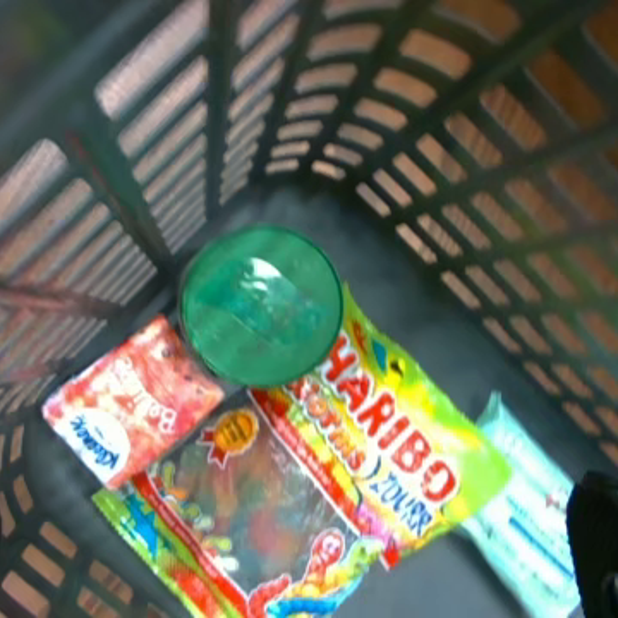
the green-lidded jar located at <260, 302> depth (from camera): 22.1 cm
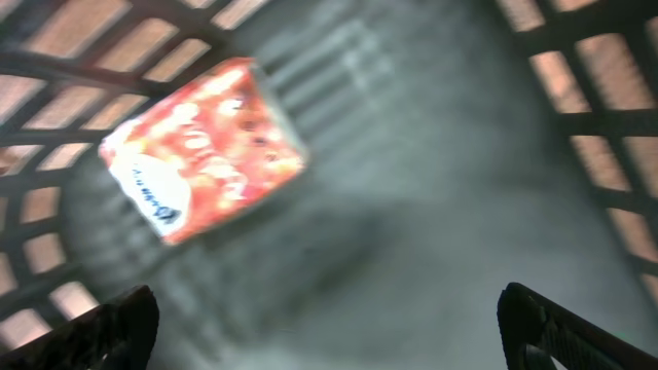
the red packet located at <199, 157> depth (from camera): 13.5 cm
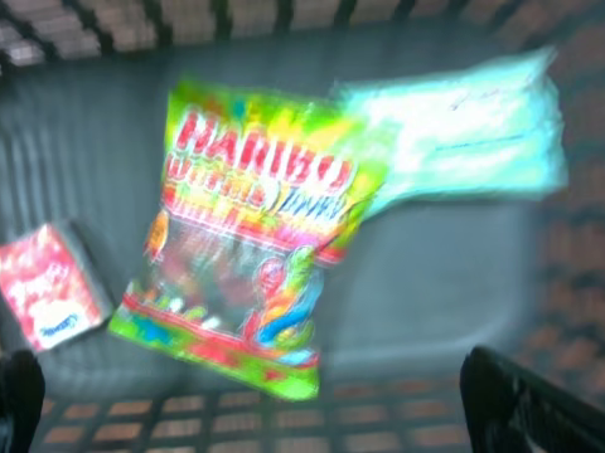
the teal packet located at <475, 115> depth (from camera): 24.0 cm
